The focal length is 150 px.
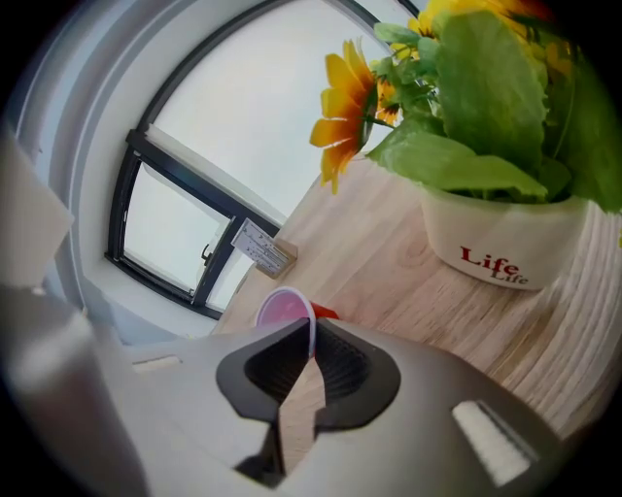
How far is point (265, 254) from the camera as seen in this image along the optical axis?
35.1 centimetres

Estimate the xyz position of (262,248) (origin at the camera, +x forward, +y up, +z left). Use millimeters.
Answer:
(343, -5, 121)

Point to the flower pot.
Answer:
(504, 243)

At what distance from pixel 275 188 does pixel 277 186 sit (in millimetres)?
16

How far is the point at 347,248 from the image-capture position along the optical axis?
8.82 inches

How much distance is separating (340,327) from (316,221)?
29.6cm

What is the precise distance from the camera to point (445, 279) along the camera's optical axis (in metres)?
0.101

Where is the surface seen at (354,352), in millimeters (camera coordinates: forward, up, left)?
(63, -54, -21)

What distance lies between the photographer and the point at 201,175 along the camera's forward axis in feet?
2.036

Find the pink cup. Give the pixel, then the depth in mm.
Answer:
[285,309], 138 mm

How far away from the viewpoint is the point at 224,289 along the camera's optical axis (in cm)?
101.8

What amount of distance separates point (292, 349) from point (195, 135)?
3.450 ft

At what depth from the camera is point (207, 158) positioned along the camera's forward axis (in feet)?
2.134

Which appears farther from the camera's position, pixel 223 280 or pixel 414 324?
pixel 223 280

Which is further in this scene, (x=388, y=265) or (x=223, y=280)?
(x=223, y=280)

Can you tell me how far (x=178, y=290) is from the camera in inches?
34.98

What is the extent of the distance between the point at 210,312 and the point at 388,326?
4.466 feet

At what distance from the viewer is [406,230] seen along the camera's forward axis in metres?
0.157

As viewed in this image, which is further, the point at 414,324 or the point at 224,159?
the point at 224,159
